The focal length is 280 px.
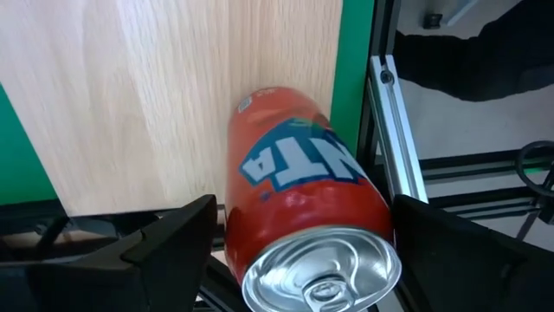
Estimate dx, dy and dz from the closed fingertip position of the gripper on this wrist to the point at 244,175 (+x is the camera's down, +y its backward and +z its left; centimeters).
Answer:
(-1.3, 0.0, 2.4)

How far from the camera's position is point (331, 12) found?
0.15 meters

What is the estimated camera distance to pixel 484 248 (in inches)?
2.56

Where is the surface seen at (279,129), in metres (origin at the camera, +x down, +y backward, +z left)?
(-0.013, -0.124, 0.000)

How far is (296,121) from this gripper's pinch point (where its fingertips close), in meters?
0.04

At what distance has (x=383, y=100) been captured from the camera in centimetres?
20.9

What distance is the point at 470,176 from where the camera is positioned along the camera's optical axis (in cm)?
27.5

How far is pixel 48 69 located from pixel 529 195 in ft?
1.39

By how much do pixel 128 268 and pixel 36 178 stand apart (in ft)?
0.72

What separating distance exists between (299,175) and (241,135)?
52mm

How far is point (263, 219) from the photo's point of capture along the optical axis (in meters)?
0.09

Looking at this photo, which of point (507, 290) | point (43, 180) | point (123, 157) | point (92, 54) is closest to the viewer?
point (507, 290)

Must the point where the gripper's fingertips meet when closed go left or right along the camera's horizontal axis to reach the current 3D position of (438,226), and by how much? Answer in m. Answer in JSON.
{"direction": "right", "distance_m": 0.036}

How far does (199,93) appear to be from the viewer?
0.532 ft

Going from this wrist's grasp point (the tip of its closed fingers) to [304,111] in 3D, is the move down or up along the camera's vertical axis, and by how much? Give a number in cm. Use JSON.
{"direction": "up", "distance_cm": 4.3}

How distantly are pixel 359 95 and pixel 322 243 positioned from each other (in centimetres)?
15.4

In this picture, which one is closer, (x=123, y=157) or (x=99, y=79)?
(x=99, y=79)

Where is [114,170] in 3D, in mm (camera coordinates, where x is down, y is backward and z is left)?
(7, -178, 106)

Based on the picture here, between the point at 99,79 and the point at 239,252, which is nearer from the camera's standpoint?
the point at 239,252

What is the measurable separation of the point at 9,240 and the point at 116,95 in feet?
0.57

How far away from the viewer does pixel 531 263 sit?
5.7cm

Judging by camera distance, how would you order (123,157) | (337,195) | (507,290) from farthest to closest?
(123,157), (337,195), (507,290)

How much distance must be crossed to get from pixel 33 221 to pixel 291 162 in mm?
231

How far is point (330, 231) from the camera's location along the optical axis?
84mm

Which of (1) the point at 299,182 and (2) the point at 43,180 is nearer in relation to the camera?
(1) the point at 299,182

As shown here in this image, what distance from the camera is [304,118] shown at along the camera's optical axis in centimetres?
13.3

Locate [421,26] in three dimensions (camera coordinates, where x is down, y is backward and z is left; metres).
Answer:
(-0.277, -0.581, -0.298)
